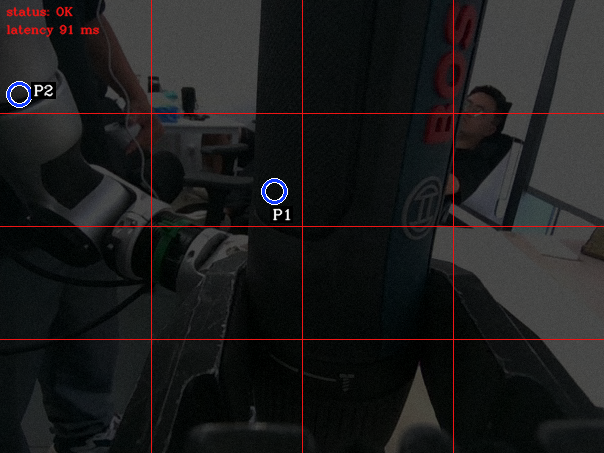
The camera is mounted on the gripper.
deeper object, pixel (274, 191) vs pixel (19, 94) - Pixel (19, 94).
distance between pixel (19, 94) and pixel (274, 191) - 23.8 cm.
